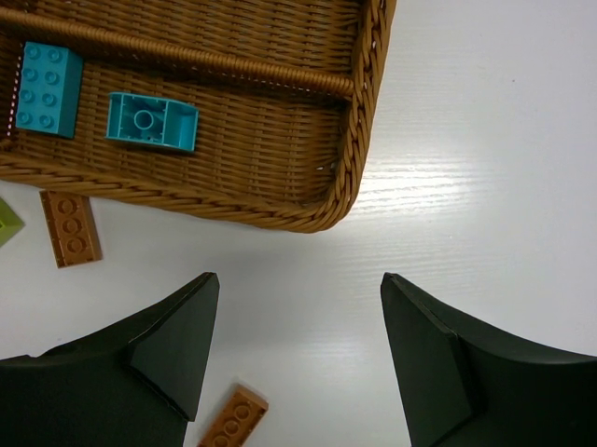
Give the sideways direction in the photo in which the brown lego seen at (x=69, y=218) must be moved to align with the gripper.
right
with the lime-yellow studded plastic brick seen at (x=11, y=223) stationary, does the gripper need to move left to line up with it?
yep
